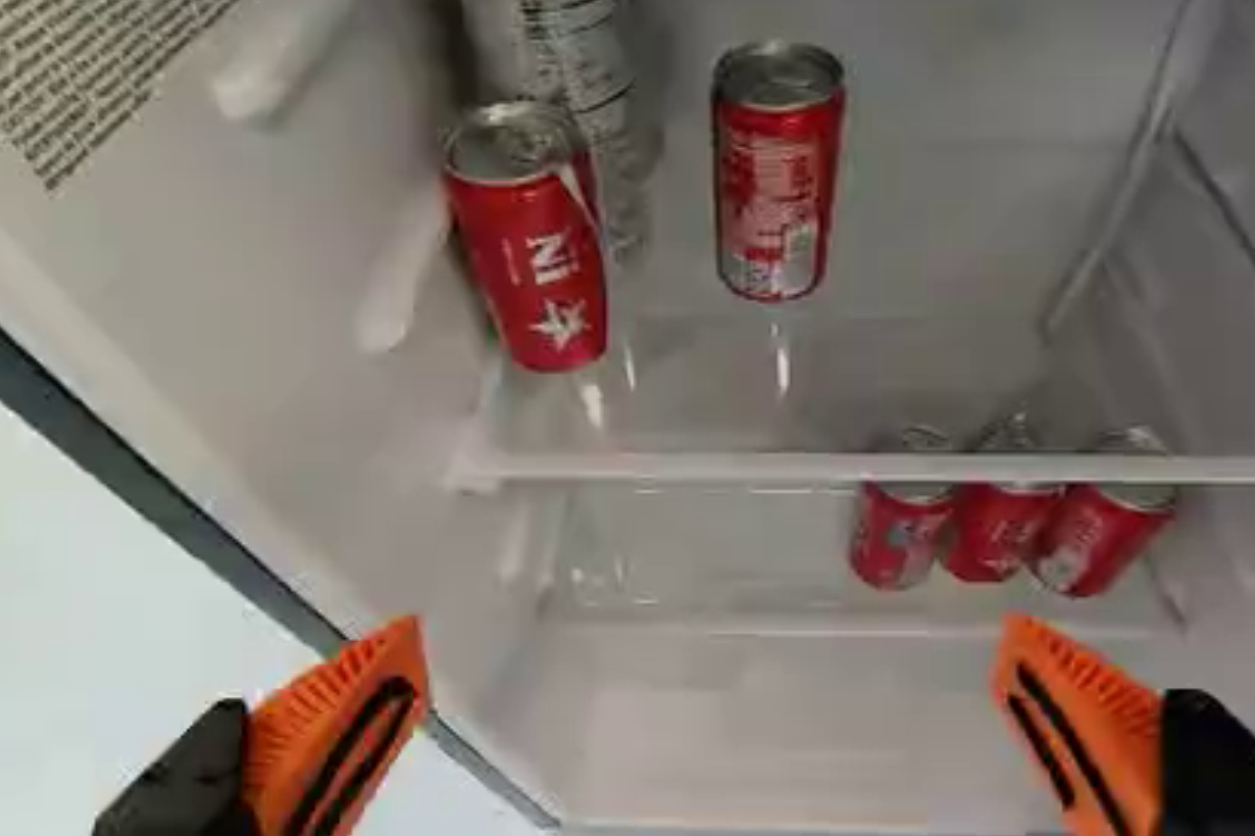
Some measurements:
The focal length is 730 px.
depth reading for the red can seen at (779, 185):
31.4 centimeters
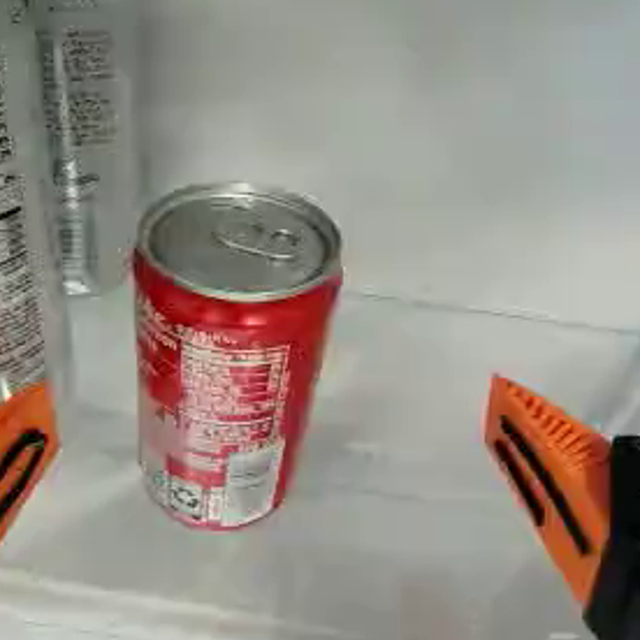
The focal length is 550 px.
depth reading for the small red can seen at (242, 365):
13.9 centimeters
